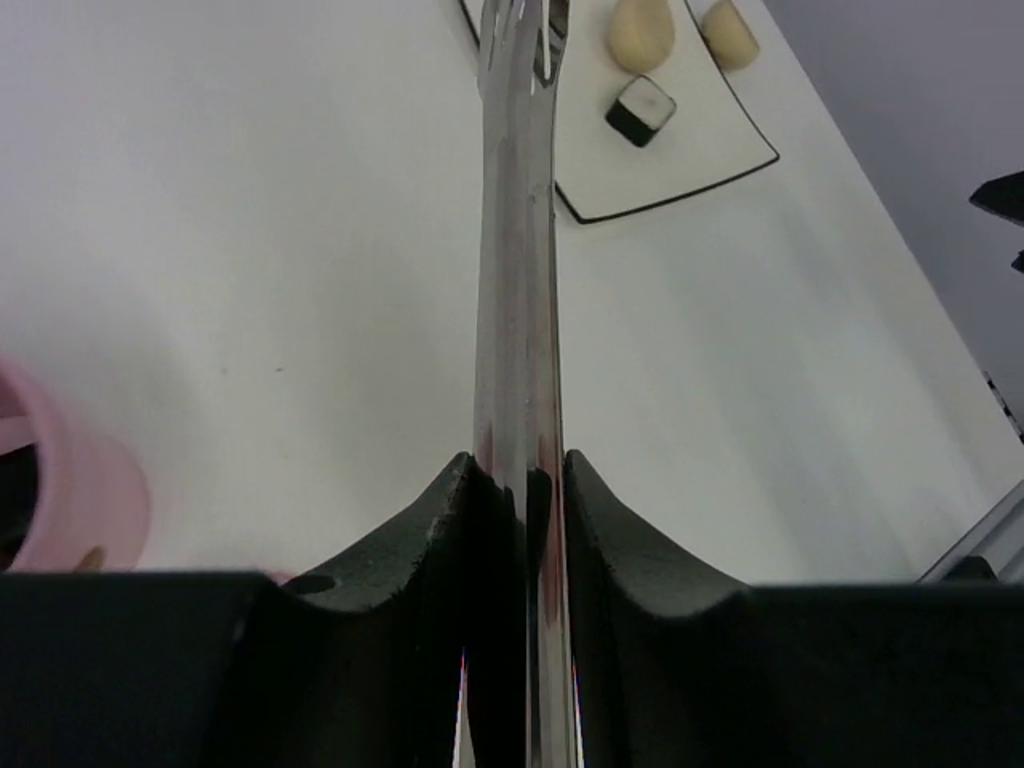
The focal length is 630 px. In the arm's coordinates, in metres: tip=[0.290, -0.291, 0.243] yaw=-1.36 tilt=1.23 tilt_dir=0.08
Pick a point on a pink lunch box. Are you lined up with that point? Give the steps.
Pink lunch box: pixel (72, 482)
Where the gripper would land if lowered straight down: (377, 543)
Error right in the picture ≈ -0.114 m
Error up in the picture ≈ 0.005 m
Picture right, in the arm's axes = (cos(yaw), sin(yaw)) = (cos(-1.36), sin(-1.36)) = (0.209, -0.978)
Picture up, in the arm's axes = (-sin(yaw), cos(yaw)) = (0.978, 0.209)
Move = error right * picture right + error up * picture up = -0.114 * (0.209, -0.978) + 0.005 * (0.978, 0.209) = (-0.019, 0.113) m
New position = tip + move = (0.290, -0.291) + (-0.019, 0.113) = (0.271, -0.178) m
Distance to move = sqrt((-0.019)^2 + 0.113^2) = 0.115 m
Lined up (within 0.02 m)? 0.115 >= 0.02, so no
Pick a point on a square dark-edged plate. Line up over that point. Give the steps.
Square dark-edged plate: pixel (704, 160)
Where the gripper would land if lowered straight down: (377, 543)
Error right in the picture ≈ 0.241 m
Error up in the picture ≈ 0.311 m
Picture right, in the arm's axes = (cos(yaw), sin(yaw)) = (cos(-1.36), sin(-1.36)) = (0.209, -0.978)
Picture up, in the arm's axes = (-sin(yaw), cos(yaw)) = (0.978, 0.209)
Move = error right * picture right + error up * picture up = 0.241 * (0.209, -0.978) + 0.311 * (0.978, 0.209) = (0.355, -0.171) m
New position = tip + move = (0.290, -0.291) + (0.355, -0.171) = (0.645, -0.462) m
Distance to move = sqrt(0.355^2 + (-0.171)^2) = 0.394 m
Already lined up (within 0.02 m)? 0.394 >= 0.02, so no
